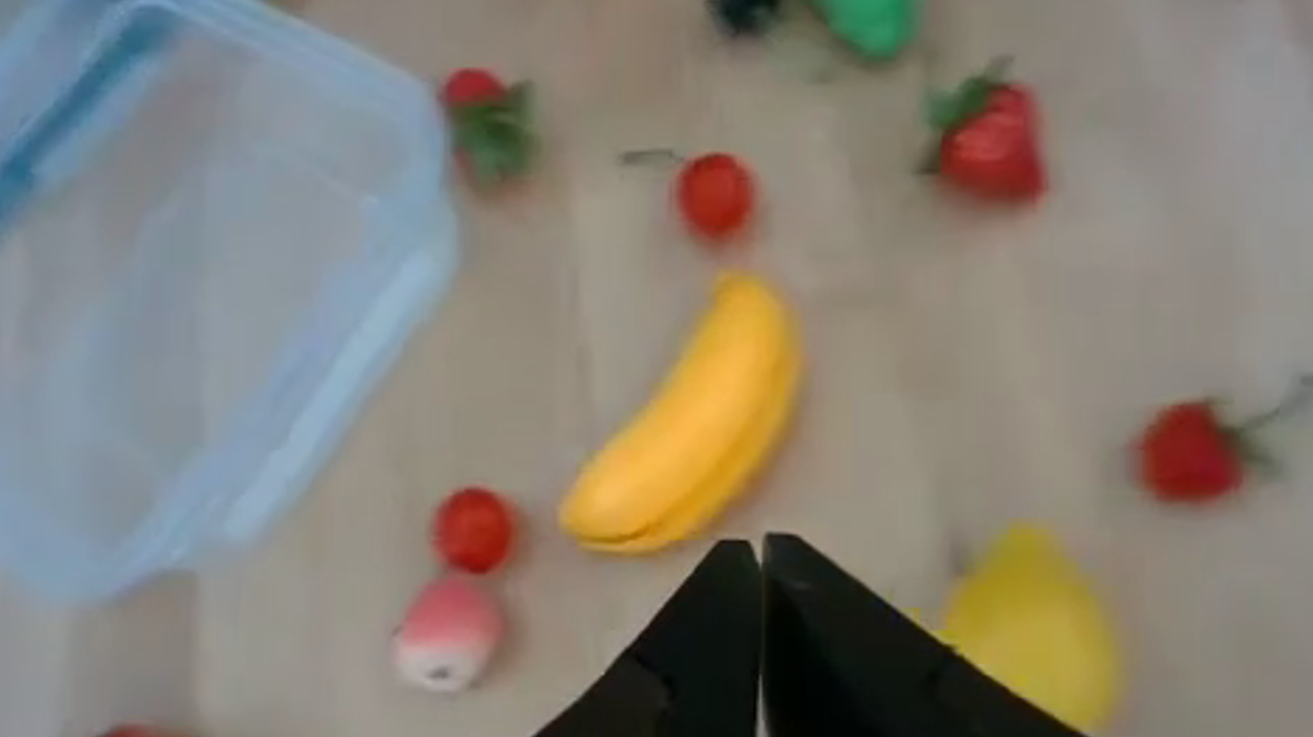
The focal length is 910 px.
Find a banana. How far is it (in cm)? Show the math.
Location: (693, 426)
Edges: (612, 554), (789, 307)
Size in the image = √((789 − 612)² + (554 − 307)²) = 304 px
Real size ≈ 8.7 cm
Depth = focal length × real size / size in the image = 910 × 8.7 / 304 = 26.0 cm
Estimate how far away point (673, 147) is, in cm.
31.1
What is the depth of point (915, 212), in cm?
28.7
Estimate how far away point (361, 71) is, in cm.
25.9
